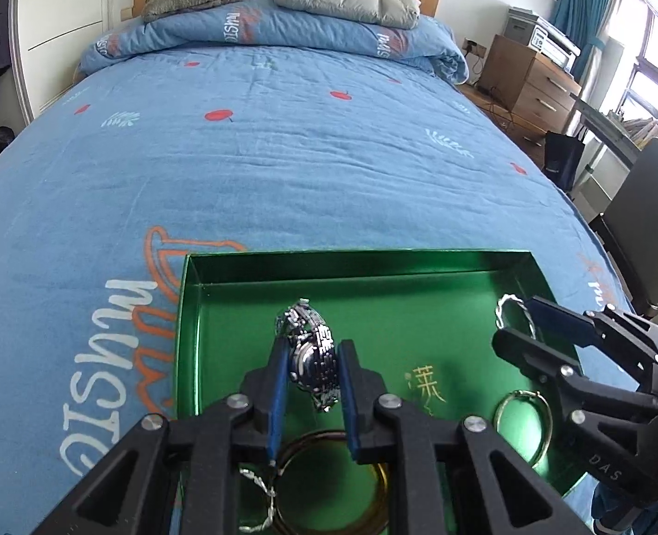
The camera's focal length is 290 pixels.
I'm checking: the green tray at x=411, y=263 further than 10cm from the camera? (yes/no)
yes
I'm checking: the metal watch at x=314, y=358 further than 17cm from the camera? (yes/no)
no
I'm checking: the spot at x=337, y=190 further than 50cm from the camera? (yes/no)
no
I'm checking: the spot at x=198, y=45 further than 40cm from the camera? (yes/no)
yes
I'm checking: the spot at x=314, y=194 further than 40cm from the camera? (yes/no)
no
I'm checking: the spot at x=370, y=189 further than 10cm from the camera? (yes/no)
yes
